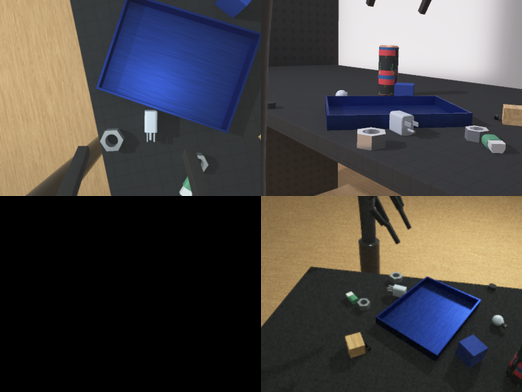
Depth order question: does the charger at [150, 122] come after the surface at [2, 28] going away from the camera?

Nope.

What's the depth of the surface at [30, 80] in this frame?

About 1184 mm.

What's the distance to the surface at [196, 16] from the camera position?

Looks like 304 mm.

Please tell me the depth of the plug at [186, 188] as seen from the camera.

314 mm, roughly.

Depth reading at the nut at [108, 144]?

Maybe 329 mm.

